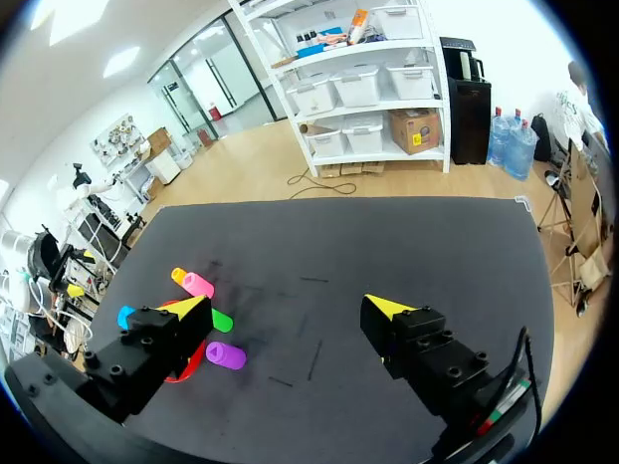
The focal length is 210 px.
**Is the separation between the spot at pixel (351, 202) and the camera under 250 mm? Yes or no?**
no

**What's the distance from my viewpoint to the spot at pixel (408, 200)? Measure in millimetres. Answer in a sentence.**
In camera coordinates, the spot at pixel (408, 200) has a depth of 352 mm.

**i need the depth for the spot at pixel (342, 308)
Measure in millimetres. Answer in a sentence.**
Looking through the camera, the spot at pixel (342, 308) is about 276 mm away.

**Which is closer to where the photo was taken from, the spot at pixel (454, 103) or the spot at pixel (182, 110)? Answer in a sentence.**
Of the spot at pixel (454, 103) and the spot at pixel (182, 110), the shallower in depth is the spot at pixel (454, 103).

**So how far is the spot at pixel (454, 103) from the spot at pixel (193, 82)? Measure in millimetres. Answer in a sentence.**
Measured point to point, the spot at pixel (454, 103) and the spot at pixel (193, 82) are 4745 mm apart.

